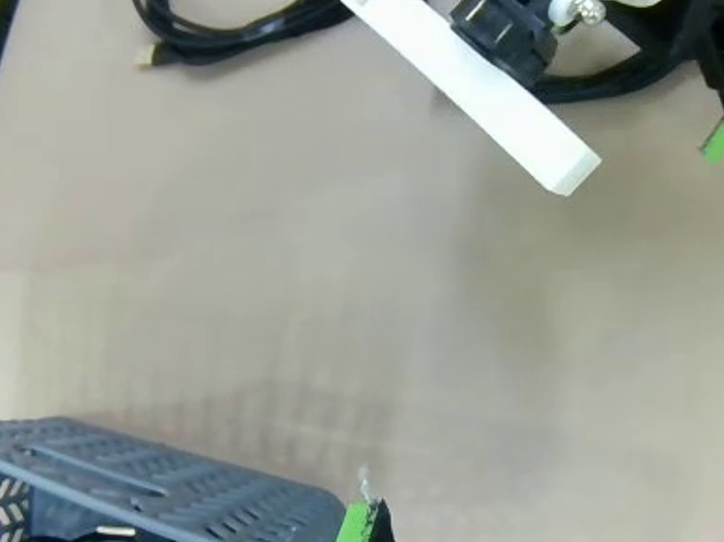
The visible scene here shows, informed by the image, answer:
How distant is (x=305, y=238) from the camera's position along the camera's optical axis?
34.4cm

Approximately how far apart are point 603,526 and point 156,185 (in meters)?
0.296

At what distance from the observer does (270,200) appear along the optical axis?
351mm

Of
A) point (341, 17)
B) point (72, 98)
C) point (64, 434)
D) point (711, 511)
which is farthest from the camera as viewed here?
point (72, 98)

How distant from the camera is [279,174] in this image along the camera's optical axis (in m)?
0.351

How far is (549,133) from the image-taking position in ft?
0.482

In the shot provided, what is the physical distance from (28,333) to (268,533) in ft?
0.759

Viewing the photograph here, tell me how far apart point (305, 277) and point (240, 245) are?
41mm

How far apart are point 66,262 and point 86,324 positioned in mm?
41

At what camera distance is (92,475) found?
259 millimetres

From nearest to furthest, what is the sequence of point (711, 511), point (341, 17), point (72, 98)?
point (711, 511) < point (341, 17) < point (72, 98)

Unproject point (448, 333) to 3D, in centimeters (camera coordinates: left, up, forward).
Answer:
(-4.1, -3.0, 32.0)

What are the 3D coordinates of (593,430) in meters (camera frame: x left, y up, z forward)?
(-0.108, -0.075, 0.298)

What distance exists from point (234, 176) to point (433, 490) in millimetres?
192

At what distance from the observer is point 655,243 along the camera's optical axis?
0.979 feet

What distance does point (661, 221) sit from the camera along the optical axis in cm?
29.8

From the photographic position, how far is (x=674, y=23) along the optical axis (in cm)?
16.4

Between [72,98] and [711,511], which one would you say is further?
[72,98]

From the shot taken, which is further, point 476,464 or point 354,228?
point 354,228

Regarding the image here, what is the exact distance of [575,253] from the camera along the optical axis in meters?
0.308

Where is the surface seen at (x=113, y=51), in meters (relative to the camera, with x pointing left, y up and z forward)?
(0.156, 0.137, 0.390)

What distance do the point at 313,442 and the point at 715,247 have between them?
0.720 ft

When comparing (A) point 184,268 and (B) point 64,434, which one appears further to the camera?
(A) point 184,268
